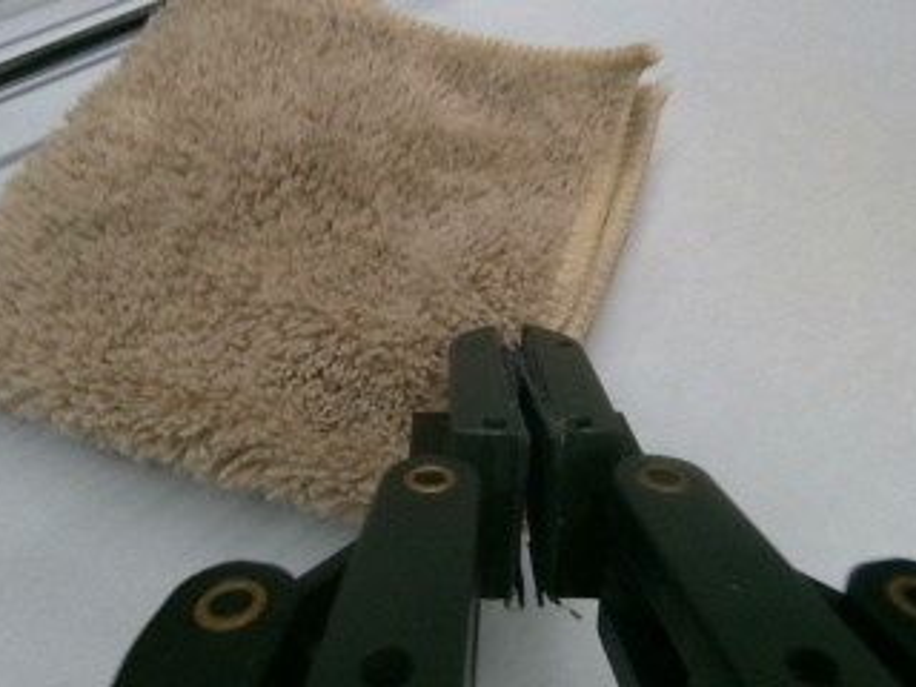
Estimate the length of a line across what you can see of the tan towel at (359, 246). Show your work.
True span ≈ 11.9 cm
Opposite edges: (30, 159), (598, 309)
Apparent span = √((598 − 30)² + (309 − 159)²) = 587 px
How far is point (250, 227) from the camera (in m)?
0.117
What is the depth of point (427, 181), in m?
0.145
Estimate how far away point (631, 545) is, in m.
0.065
